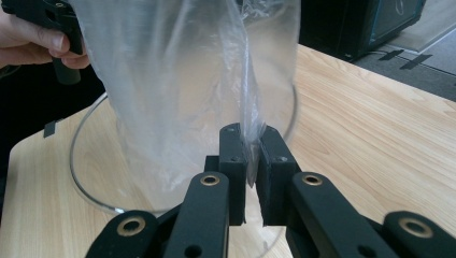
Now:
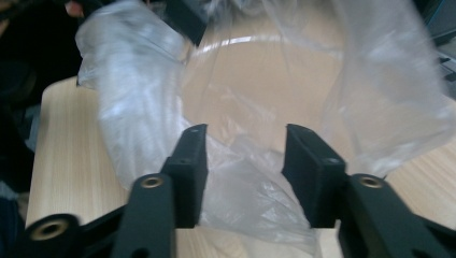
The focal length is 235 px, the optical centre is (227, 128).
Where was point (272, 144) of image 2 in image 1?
hidden
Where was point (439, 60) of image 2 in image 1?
[394, 52]
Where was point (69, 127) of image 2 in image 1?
[37, 178]
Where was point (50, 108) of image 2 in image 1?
[17, 164]
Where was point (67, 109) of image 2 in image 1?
[35, 161]
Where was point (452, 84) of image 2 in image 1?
[411, 71]
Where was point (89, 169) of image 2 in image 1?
[59, 214]
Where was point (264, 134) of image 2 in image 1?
hidden
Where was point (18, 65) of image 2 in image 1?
out of view
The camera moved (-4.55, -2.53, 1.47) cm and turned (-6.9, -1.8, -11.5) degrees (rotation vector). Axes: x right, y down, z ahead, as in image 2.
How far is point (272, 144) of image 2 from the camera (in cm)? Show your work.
Match in image 1: hidden, so can't triangulate
Depth by eye ≈ 31.2 cm
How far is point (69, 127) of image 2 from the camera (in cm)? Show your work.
Match in image 1: (37, 178)
Lens distortion: small
Without the rotation = (37, 178) rotated by (6.9, 1.8, 11.5) degrees = (47, 112)
Parallax in x = 47 - 69 = -22 px
Pixels from centre = 47 - 227 = -180 px
Depth = (focal length · move right - pixels from centre · move ahead) / parallax = (235 · (-4.55) - (-180) · 1.47) / (-22) = (-1069.25 - (-264.6)) / (-22) = -804.65 / (-22) = 36.6 cm
